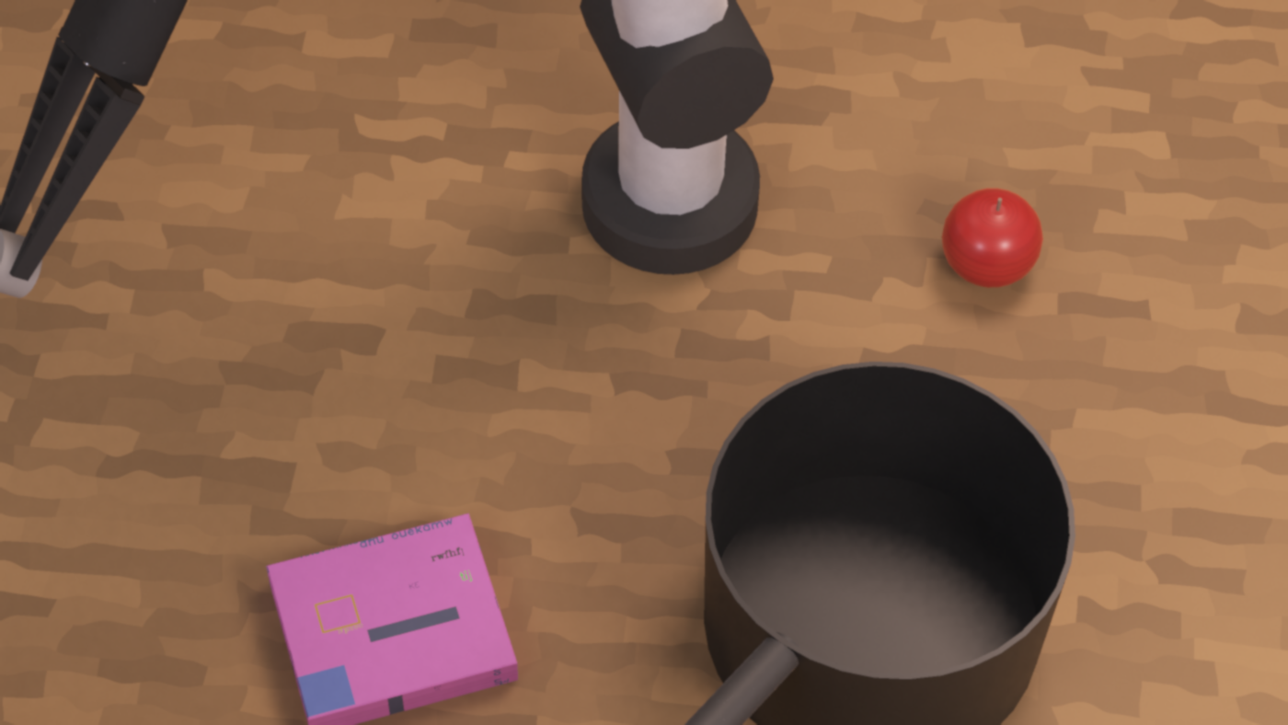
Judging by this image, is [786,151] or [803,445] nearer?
[803,445]

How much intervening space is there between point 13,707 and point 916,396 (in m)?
0.538

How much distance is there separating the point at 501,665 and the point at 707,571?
5.14 inches

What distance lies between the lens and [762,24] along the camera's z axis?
180.4 centimetres

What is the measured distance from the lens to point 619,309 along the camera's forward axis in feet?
5.478

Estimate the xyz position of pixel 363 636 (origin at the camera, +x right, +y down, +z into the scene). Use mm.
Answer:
(-157, 154, 1514)

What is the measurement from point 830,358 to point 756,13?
0.283m

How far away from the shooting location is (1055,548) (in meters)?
1.492

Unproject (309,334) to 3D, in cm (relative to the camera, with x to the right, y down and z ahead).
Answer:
(-20.6, -1.7, 165.6)

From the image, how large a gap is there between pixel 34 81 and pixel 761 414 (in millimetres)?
577

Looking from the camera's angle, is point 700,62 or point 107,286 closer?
point 700,62

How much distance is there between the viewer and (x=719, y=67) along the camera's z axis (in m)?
1.542

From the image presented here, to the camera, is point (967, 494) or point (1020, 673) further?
point (967, 494)

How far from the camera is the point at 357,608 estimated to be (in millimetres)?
1524

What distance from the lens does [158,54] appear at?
146.9 centimetres

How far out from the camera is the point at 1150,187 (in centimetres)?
173.0

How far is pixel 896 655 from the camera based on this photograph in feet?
5.024
